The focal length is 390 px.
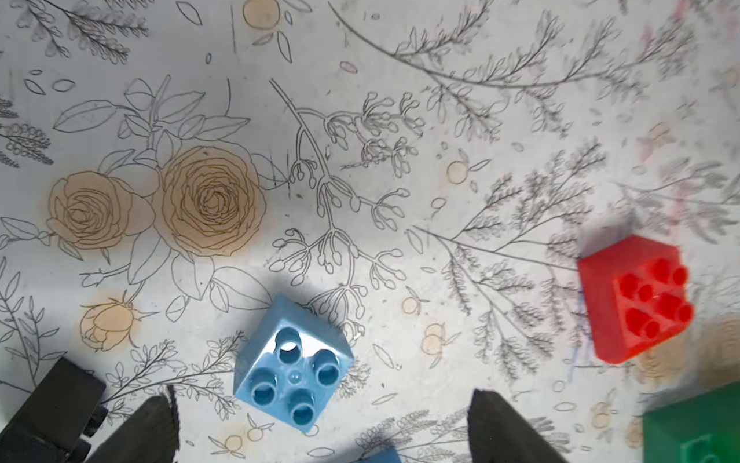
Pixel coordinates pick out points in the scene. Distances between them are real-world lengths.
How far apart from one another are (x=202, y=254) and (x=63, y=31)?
3.29 inches

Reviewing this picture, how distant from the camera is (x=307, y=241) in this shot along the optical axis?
151 mm

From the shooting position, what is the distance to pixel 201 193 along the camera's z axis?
13.4 cm

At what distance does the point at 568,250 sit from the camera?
188 millimetres

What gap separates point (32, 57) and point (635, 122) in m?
0.234

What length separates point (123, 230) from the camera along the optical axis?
12.9 centimetres

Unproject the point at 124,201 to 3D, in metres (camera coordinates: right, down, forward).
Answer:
(-0.087, -0.010, 0.127)

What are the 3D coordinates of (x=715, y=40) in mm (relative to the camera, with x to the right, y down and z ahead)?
(148, -79, 185)

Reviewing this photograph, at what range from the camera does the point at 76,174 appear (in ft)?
0.394

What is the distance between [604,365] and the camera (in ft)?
0.690

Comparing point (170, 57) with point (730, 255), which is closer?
point (170, 57)

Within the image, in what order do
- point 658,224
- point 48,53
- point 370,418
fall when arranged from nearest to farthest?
point 48,53 < point 370,418 < point 658,224

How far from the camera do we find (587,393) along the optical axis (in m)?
0.211

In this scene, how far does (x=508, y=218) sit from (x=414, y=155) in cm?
5.0

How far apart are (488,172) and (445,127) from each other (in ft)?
0.086

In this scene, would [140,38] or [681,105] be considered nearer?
[140,38]

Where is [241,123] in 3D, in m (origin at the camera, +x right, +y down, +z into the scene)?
(-0.047, -0.037, 0.133)

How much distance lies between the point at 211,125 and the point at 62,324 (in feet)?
0.282

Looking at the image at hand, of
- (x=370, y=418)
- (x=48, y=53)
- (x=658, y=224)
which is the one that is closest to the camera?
(x=48, y=53)

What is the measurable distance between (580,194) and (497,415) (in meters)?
0.123

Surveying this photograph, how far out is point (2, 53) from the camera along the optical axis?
0.105 meters

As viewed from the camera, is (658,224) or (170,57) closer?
(170,57)

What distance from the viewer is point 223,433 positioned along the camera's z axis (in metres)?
0.160
